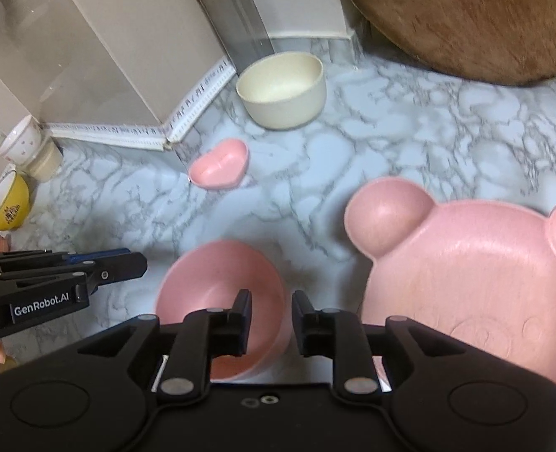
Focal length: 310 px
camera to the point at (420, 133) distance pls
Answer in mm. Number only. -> 330
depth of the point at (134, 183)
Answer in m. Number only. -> 0.42
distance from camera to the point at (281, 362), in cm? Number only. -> 25
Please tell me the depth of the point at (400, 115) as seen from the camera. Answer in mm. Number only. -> 352
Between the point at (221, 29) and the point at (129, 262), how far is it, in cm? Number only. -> 32
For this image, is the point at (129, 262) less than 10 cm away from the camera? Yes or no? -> No
